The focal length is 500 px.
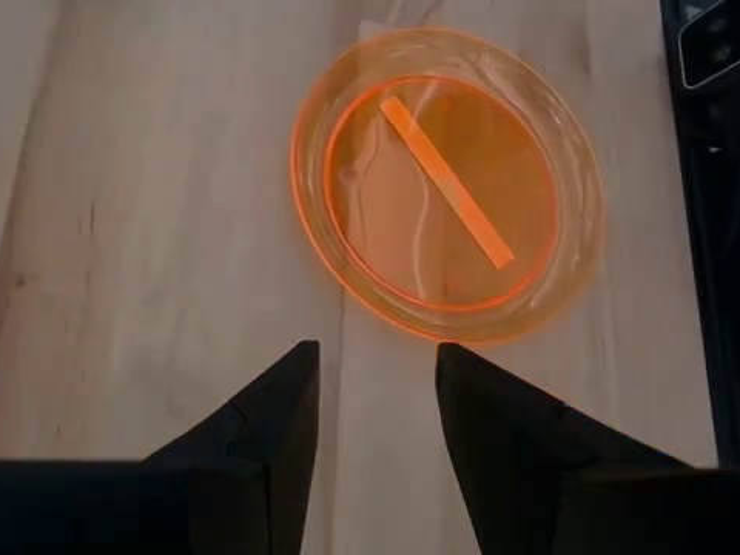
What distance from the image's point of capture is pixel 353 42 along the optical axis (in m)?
0.250

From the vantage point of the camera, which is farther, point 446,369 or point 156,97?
point 156,97

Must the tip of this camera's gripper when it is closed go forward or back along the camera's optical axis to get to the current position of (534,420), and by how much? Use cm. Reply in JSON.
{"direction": "back", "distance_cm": 3.9}

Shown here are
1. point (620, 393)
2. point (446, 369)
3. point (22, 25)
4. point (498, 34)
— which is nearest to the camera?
point (446, 369)

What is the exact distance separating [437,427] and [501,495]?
0.144 m

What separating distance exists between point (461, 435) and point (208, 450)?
0.048m

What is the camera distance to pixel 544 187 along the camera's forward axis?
26.2 centimetres

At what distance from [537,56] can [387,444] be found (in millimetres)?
225

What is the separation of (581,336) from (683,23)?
218 mm

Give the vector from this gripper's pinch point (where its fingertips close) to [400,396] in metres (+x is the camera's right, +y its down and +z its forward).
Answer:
(0.009, 0.031, 0.104)

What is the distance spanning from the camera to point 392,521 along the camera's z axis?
20.1cm

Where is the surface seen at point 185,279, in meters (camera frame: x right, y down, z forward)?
(-0.075, 0.001, 0.199)

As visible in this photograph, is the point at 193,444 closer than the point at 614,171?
Yes

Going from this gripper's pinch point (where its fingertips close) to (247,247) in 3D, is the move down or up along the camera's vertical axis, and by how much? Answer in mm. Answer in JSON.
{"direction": "up", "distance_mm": 33}

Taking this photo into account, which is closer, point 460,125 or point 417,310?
point 417,310

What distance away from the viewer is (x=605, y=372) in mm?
249

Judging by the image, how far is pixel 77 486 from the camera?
0.033 m

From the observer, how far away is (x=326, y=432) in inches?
7.92

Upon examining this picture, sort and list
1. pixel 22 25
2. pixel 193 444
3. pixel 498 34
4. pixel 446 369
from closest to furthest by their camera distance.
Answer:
1. pixel 193 444
2. pixel 446 369
3. pixel 22 25
4. pixel 498 34

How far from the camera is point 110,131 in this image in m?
0.204

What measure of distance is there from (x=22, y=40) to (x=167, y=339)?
14.2 cm

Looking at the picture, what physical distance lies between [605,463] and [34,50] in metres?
0.252

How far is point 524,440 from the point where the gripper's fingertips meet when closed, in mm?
45

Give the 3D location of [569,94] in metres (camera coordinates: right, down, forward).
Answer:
(0.111, -0.102, 0.285)

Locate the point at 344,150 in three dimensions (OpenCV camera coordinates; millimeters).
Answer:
(-12, -59, 234)

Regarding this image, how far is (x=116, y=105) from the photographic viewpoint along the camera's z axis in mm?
207

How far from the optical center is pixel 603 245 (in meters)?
0.266
